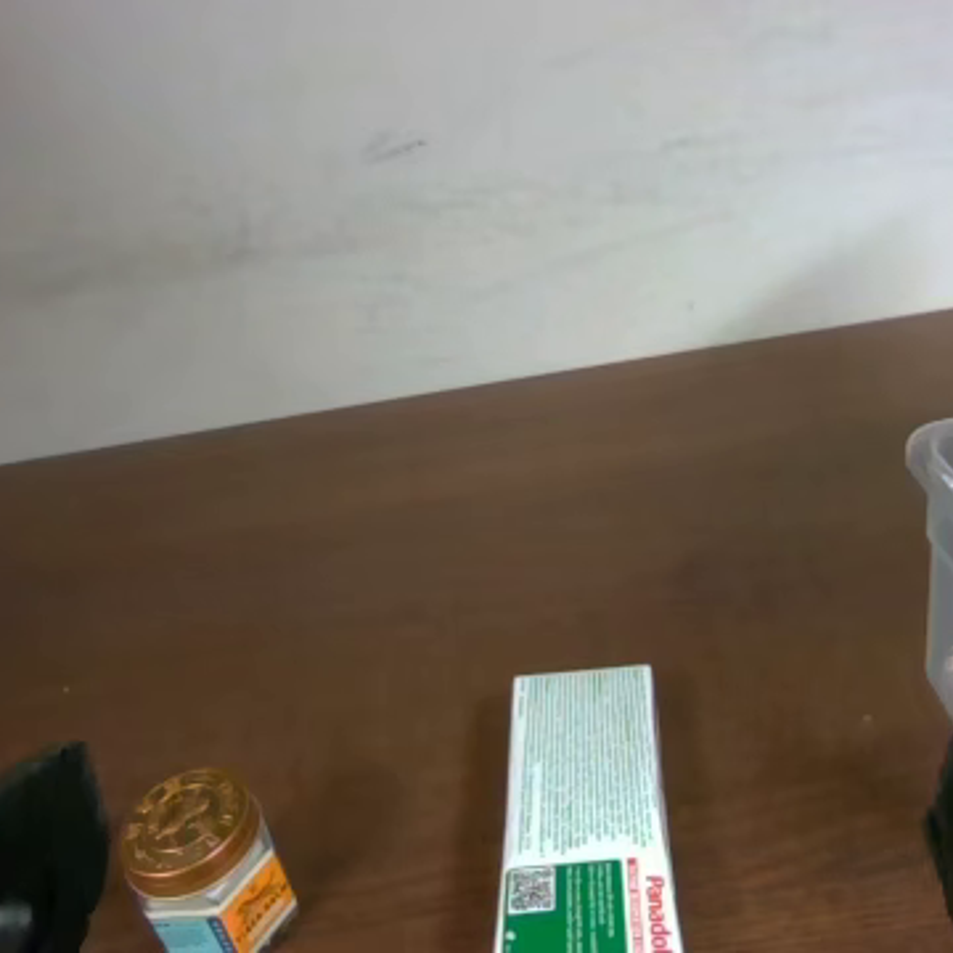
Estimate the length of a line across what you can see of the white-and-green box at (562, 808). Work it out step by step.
Real size: about 4.8 cm
Endpoints: (506, 808), (663, 808)
Size in the image = 663 - 506 = 157 px
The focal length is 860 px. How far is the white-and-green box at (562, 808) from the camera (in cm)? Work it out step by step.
Depth = focal length * real size / size in the image = 860 * 4.8 / 157 = 26.3 cm
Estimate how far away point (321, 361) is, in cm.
61.9
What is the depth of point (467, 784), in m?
0.313
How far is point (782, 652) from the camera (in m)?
0.349
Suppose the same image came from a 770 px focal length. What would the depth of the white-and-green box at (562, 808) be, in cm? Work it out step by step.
Depth = focal length * real size / size in the image = 770 * 4.8 / 157 = 23.5 cm
